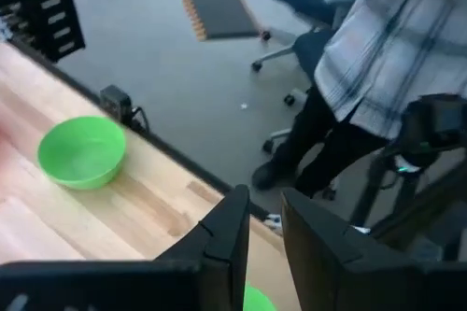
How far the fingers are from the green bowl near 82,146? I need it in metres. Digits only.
0.411
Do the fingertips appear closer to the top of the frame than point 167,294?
yes
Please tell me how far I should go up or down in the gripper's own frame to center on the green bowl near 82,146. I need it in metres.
down 0.096
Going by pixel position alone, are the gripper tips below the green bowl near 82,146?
yes
